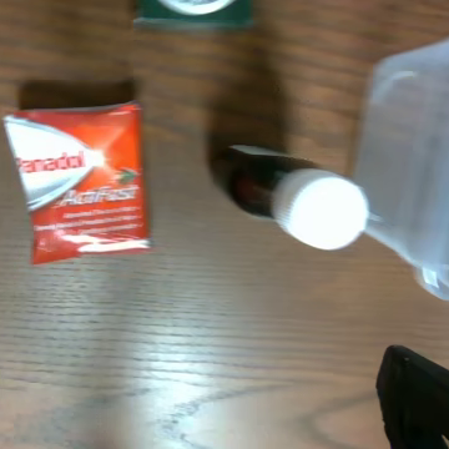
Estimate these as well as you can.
Ignoring the half of the frame that the white cap at <321, 212> is missing from, which half remains to look at, right or left?

Right.

Which way, left or right, should a helper shove the white cap at <321, 212>, as seen by the camera, so the gap between it and the gripper shrinks?

Left.

